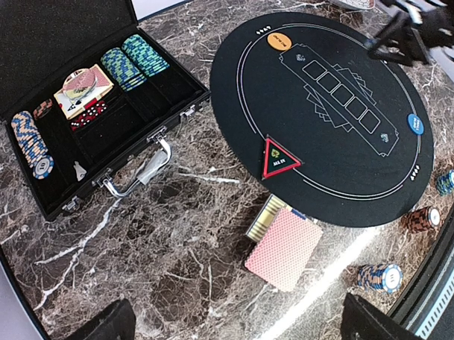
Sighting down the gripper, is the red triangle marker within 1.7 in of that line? No.
